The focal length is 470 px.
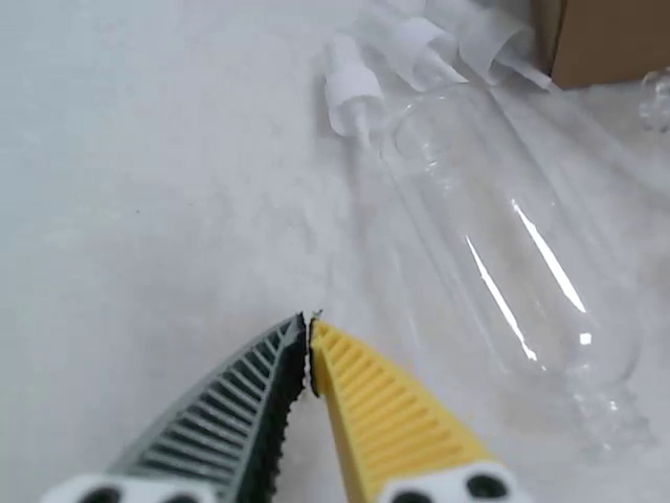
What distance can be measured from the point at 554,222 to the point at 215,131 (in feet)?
0.498

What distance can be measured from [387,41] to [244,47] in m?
0.077

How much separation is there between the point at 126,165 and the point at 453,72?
0.159m

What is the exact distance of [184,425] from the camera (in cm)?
9.2

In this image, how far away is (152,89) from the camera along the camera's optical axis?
0.808 feet

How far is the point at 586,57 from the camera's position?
15.7 centimetres

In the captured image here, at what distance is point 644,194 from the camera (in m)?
0.152

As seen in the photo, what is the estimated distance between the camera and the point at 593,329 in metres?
0.143

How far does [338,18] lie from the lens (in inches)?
8.79

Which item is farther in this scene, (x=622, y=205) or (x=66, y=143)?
(x=66, y=143)

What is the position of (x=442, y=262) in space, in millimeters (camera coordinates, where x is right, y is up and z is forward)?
(37, -3, 166)

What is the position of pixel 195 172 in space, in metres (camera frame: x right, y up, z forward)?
(-0.065, 0.037, 0.217)

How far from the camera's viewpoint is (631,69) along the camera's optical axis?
0.527 feet

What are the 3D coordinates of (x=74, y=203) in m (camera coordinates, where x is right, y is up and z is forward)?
(-0.130, 0.024, 0.235)

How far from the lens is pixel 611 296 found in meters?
0.145

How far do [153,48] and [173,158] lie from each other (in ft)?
0.255

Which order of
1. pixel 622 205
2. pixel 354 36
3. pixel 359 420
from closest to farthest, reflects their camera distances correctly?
pixel 359 420, pixel 622 205, pixel 354 36

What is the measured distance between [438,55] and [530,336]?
0.115 meters

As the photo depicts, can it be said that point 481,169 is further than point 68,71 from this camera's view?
No

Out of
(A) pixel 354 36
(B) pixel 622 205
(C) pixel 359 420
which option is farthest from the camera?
(A) pixel 354 36

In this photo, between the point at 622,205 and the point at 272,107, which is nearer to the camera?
the point at 622,205

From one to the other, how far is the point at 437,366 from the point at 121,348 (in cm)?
12.8

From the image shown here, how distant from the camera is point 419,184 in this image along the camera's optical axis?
0.586 ft
